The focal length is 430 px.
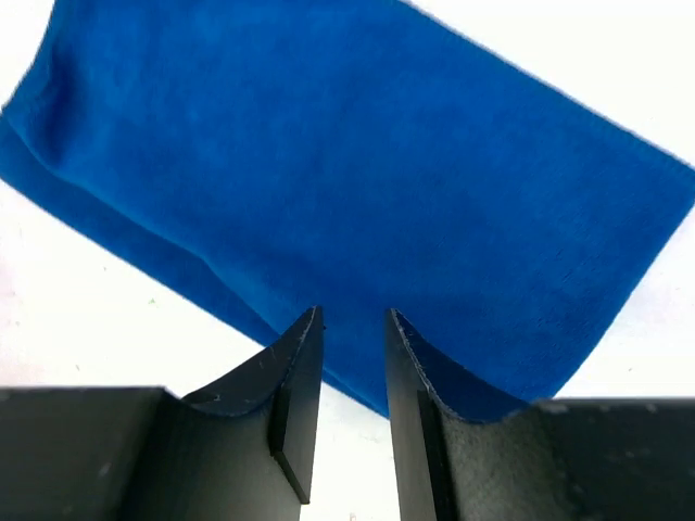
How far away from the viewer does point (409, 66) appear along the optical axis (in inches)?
7.28

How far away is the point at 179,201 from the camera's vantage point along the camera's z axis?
20.9 cm

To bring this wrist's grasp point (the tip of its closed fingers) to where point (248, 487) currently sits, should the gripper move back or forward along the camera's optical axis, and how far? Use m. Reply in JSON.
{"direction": "back", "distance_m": 0.091}

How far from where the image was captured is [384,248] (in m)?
0.20

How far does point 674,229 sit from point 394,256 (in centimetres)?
12.0

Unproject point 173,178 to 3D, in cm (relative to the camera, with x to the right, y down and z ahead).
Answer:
(-9.0, -4.4, 20.8)

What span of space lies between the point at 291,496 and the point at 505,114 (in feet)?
0.55

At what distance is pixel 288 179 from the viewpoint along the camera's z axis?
0.20 metres

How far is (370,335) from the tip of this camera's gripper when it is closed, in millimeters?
59

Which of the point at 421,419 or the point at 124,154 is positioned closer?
the point at 421,419

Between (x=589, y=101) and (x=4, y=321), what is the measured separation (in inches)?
13.07

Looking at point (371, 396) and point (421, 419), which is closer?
point (421, 419)

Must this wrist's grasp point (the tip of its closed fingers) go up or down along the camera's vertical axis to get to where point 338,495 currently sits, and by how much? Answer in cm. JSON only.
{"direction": "down", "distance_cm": 10.6}

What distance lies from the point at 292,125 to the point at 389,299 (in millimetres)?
92

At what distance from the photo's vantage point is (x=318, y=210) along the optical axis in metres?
0.20

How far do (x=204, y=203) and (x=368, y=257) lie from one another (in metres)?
0.08

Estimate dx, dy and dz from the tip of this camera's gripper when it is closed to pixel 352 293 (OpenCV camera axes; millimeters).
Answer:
(0, -5, 55)

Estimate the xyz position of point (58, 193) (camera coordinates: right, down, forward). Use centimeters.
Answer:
(-15.7, -3.9, 22.3)

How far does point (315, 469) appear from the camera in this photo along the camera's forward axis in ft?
0.76

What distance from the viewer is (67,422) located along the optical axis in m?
0.03

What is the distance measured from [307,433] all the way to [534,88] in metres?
0.16

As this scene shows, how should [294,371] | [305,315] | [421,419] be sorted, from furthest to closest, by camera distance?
[305,315] → [294,371] → [421,419]

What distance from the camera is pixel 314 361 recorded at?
114 millimetres

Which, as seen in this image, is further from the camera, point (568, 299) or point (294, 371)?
point (568, 299)

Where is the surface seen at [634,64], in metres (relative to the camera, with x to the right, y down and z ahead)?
(0.118, -0.086, 0.178)

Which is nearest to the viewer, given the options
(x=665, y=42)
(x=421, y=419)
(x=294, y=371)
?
(x=421, y=419)

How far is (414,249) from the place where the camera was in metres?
0.20
